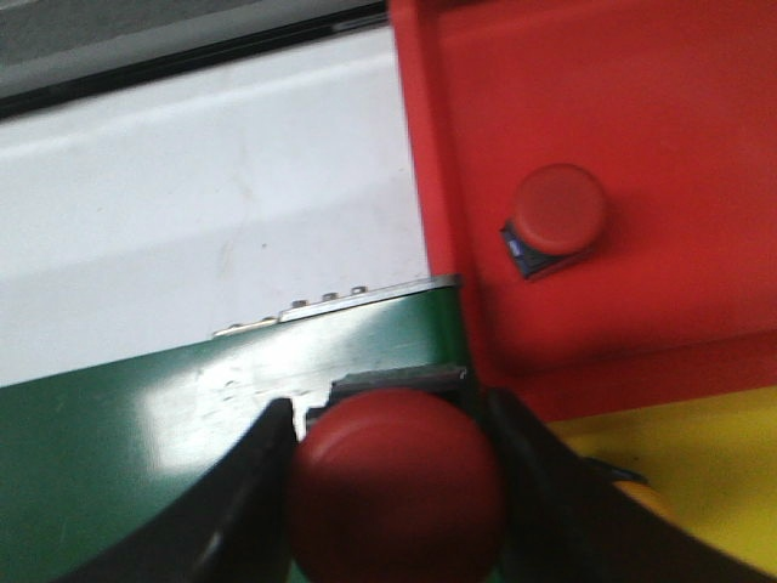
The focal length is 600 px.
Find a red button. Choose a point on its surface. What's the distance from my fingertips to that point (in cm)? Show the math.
Where the fingertips would meet: at (400, 441), depth ~ 11.7 cm
Red button: at (560, 199), depth ~ 24.3 cm
Forward = object depth - fingertip depth = 24.3 - 11.7 = 12.6 cm
Right of the fingertips ~ 6.8 cm
Down from the fingertips ~ -6.3 cm
Straight-line distance = sqrt(forward**2 + right**2 + down**2) = sqrt(12.6**2 + 6.8**2 + (-6.3)**2) = 15.6 cm
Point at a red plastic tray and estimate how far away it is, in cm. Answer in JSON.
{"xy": [651, 96], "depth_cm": 32.2}
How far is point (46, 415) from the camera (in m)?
0.272
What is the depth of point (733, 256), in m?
0.299
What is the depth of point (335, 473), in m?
0.089
